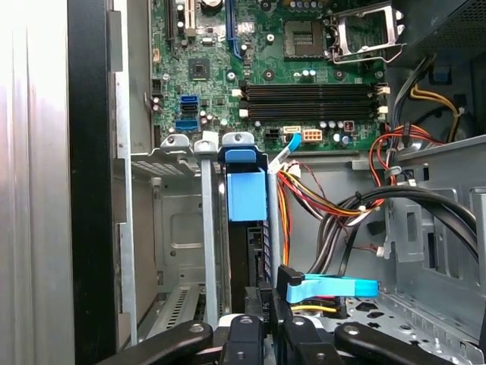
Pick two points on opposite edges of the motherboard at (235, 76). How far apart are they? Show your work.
True size ≈ 24.5 cm
Edges: (152, 76), (383, 76)
Size in pixels = 383 - 152 = 231 px
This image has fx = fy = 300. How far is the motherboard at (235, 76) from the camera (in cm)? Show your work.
Distance from the camera = focal length * true size / size in pixels = 300 * 24.5 / 231 = 31.8 cm
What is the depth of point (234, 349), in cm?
9.2
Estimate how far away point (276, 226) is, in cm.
17.3
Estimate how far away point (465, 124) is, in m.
0.330
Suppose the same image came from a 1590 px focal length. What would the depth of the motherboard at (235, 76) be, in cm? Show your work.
Distance from the camera = focal length * true size / size in pixels = 1590 * 24.5 / 231 = 168.6 cm
